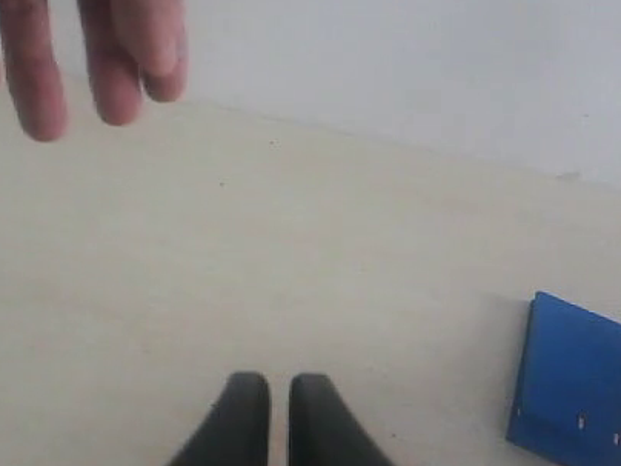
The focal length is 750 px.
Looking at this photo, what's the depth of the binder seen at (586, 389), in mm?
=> 426
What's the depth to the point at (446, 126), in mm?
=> 662
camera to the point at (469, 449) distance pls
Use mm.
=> 389
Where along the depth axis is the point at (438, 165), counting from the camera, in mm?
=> 669
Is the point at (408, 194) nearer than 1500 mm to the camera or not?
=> Yes
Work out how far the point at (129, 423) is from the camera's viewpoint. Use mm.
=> 343
